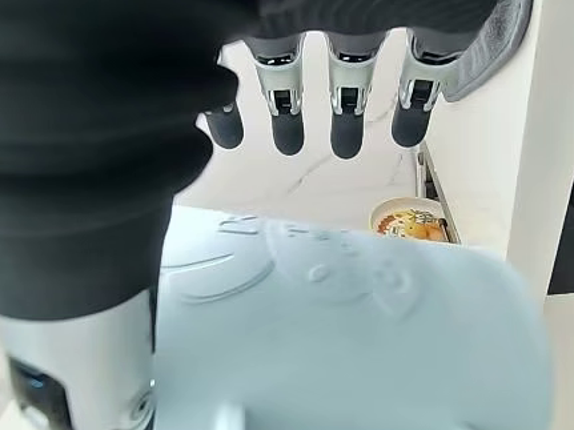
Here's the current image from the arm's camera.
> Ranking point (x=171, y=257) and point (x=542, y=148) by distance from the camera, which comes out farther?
Point (x=542, y=148).
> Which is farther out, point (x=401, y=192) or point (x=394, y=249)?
Point (x=401, y=192).
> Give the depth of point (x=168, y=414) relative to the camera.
11.2 centimetres.
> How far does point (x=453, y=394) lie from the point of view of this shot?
11.1 centimetres.
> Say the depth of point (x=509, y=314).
11.9 centimetres.
